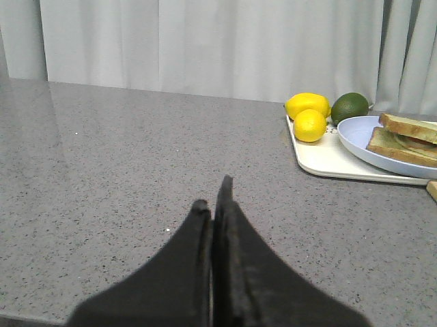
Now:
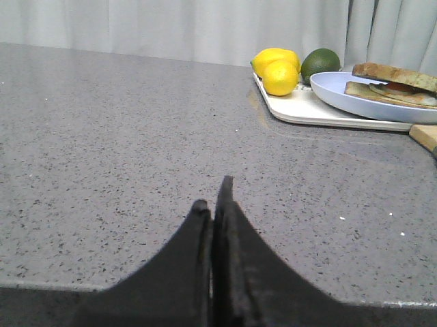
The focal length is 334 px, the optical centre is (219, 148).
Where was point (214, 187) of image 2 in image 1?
hidden
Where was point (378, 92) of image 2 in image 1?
[401, 144]
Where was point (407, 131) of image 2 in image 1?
[425, 185]
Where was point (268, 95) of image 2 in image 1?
[297, 141]
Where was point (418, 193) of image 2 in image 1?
[419, 257]
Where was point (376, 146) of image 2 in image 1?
[391, 202]
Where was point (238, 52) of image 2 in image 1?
[273, 90]
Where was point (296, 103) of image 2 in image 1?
[323, 150]
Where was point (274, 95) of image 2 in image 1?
[303, 141]
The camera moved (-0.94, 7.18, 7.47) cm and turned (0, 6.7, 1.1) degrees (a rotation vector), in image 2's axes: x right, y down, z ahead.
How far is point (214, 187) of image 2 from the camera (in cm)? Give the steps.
Match in image 1: hidden, so can't triangulate
Estimated depth: about 28.6 cm
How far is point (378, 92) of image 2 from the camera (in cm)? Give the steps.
Match in image 1: (401, 144)
Lens distortion: small
With the camera's turn undone = (401, 144) rotated by (0, -6.7, -1.1) degrees = (353, 141)
Disparity in y = 141 - 92 = 49 px
Pixels from centre = 141 - 148 = -7 px
Depth = (focal length * move down - pixels from centre * move ahead) / disparity = (334 * 7.18 - (-7) * 7.47) / 49 = (2398.12 - (-52.29)) / 49 = 2450.41 / 49 = 50.0 cm
